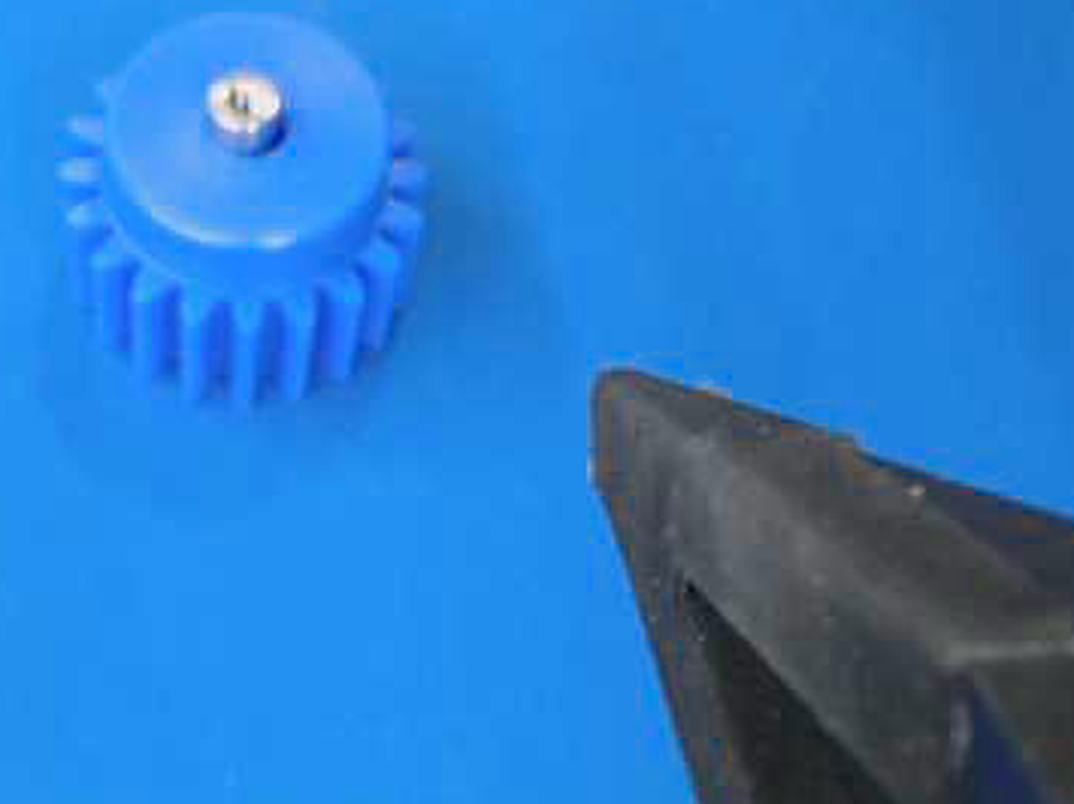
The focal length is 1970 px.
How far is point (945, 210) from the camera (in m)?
0.393
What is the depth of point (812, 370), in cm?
37.3
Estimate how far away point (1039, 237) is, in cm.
39.1
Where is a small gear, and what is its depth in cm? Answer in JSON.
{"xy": [246, 179], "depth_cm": 33.4}
